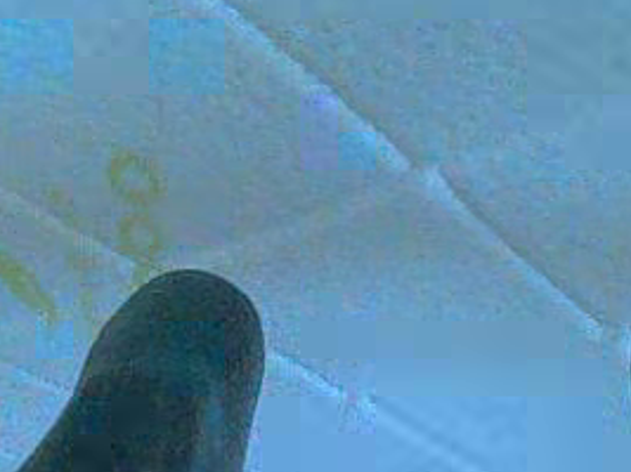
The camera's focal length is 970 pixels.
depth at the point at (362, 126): 0.223 m
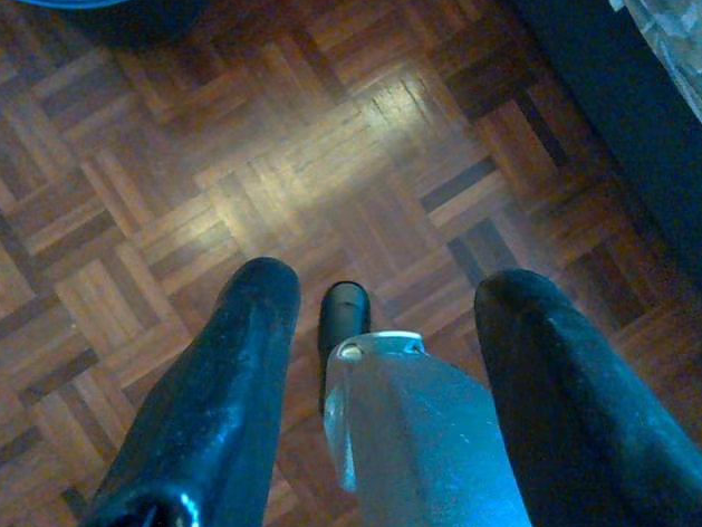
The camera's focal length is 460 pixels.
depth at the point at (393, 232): 0.658 m
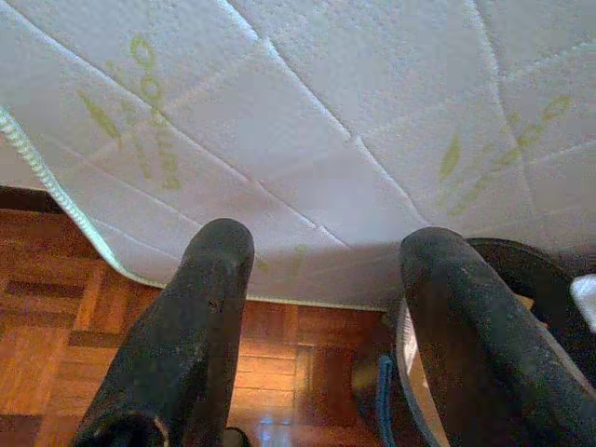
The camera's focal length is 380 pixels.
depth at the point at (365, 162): 0.325 m
